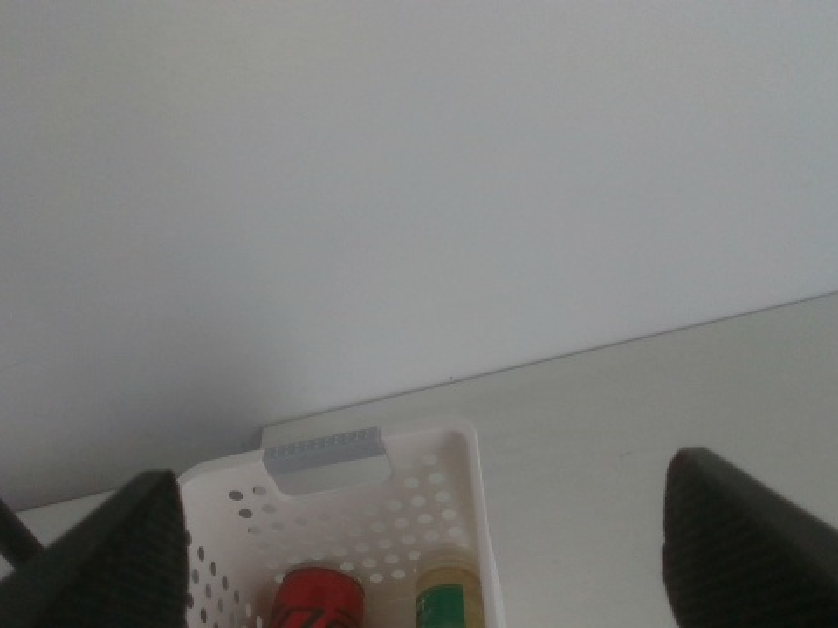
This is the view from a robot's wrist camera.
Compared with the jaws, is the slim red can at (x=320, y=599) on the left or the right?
Left

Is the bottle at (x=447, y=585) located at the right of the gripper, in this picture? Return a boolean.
True

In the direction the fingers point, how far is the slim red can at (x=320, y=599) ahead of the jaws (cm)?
Around 27.5 centimeters

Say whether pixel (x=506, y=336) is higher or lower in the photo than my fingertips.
Higher

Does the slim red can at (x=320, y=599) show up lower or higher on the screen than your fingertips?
Lower

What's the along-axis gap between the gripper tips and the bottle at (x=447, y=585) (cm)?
Around 27.6 centimeters

